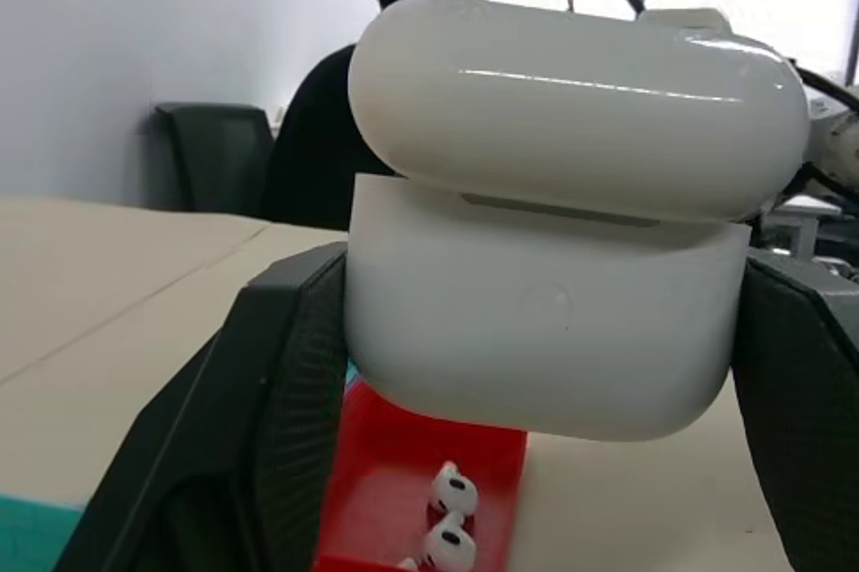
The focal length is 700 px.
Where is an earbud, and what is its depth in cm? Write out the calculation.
Position in the image: (451, 491)
Edges: (433, 484), (477, 492)
Span in pixels = sqrt((477 - 433)**2 + (492 - 484)**2) = 45 px
Physical span ~ 1.7 cm
Distance from the camera = focal length * physical span / span in pixels = 700 * 1.7 / 45 = 26.4 cm
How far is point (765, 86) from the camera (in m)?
0.079
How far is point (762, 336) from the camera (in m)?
0.085
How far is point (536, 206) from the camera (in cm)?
8.7
